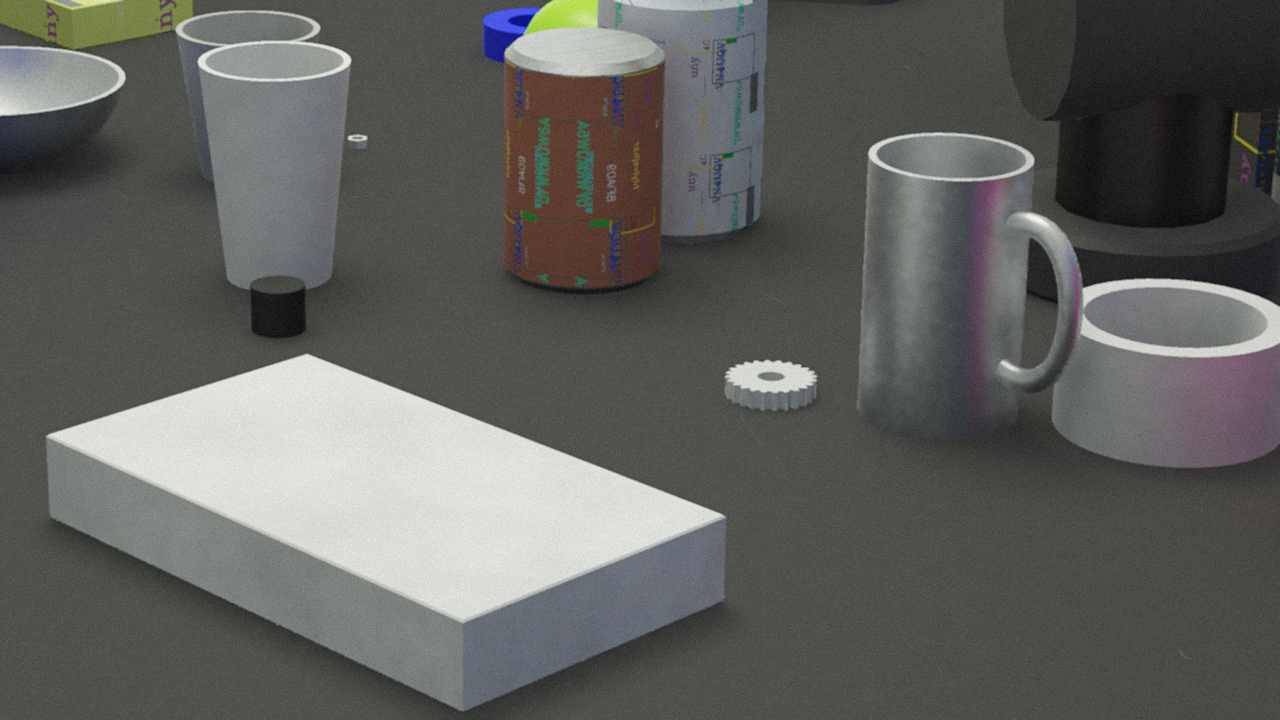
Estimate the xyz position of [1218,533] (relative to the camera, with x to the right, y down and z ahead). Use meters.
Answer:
(0.224, 0.067, 1.259)

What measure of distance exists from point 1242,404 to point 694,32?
0.356 metres

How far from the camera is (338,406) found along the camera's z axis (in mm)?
1274

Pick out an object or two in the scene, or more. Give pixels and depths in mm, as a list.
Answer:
- cup (276, 155): 1474 mm

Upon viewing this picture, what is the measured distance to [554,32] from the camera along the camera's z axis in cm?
152.4

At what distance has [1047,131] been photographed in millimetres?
1777

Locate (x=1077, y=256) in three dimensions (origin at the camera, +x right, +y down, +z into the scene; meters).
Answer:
(0.200, -0.047, 1.490)

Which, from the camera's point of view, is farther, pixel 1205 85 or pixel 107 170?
pixel 107 170

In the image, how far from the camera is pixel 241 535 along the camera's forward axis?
1.167 meters

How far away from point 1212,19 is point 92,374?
0.521m

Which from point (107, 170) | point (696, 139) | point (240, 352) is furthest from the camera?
point (107, 170)

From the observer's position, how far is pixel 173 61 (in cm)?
188.0

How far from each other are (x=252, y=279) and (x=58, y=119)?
192mm

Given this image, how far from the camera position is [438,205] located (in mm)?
1633

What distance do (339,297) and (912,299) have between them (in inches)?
11.93

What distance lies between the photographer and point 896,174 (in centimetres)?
131.6

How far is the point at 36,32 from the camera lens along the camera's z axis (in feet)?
6.310

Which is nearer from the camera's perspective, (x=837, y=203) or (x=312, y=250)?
(x=312, y=250)
